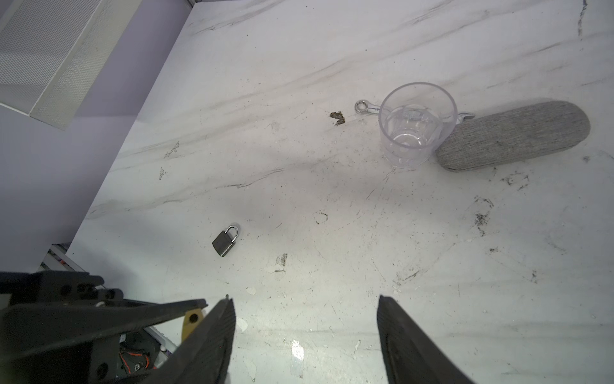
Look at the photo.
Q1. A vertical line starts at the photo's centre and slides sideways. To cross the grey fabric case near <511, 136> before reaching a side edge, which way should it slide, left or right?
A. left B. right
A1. B.

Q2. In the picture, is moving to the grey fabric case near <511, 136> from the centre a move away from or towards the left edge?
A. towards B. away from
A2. B.

